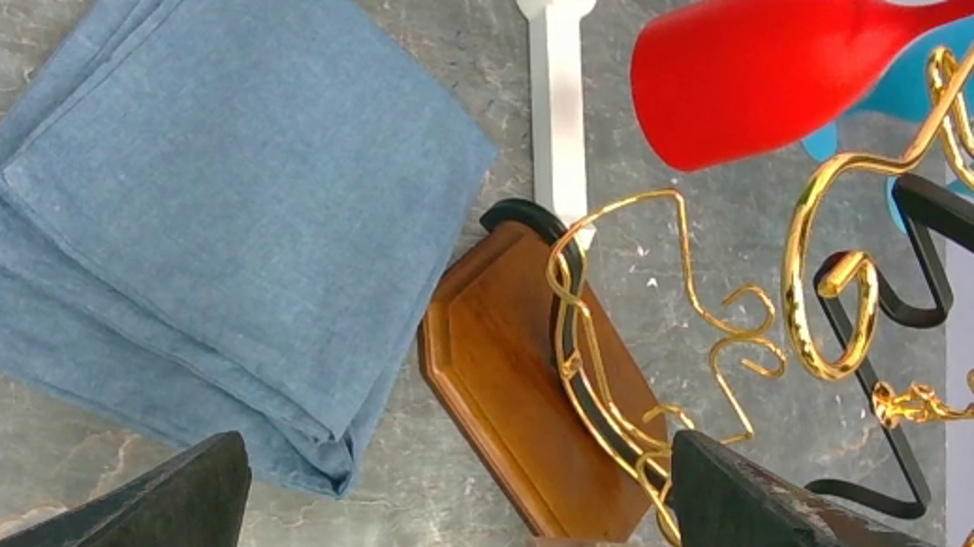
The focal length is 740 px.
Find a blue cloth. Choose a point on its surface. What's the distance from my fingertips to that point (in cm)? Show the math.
Where the fingertips would meet: at (454, 443), depth ~ 14.9 cm
Blue cloth: at (198, 237), depth ~ 33.3 cm
Ahead = object depth - fingertip depth = 33.3 - 14.9 = 18.4 cm
Right of the fingertips ~ -11.9 cm
Down from the fingertips ~ -6.9 cm
Distance = sqrt(ahead**2 + right**2 + down**2) = sqrt(18.4**2 + (-11.9)**2 + (-6.9)**2) = 23.0 cm
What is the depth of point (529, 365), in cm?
44.2
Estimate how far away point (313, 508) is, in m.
0.37
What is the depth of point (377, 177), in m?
0.39
